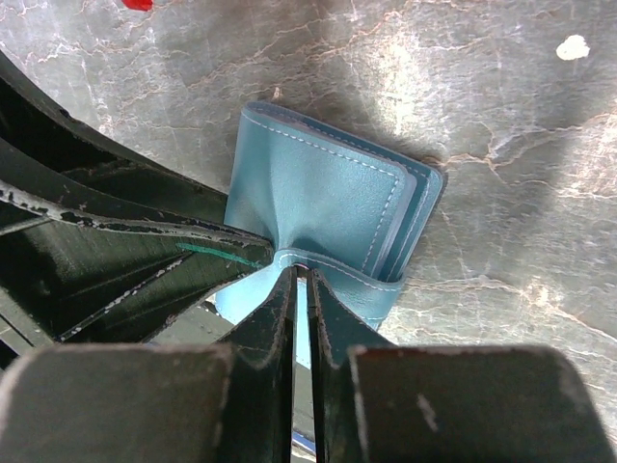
Could you estimate how far point (354, 29) is from the camera? In millimetres, please. Leave out the unit. Answer: 129
What's farther from the viewpoint: point (544, 20) or point (289, 30)? Answer: point (289, 30)
What is the depth value of point (482, 66)? In millimetres, please. Leave out the unit. Answer: 114
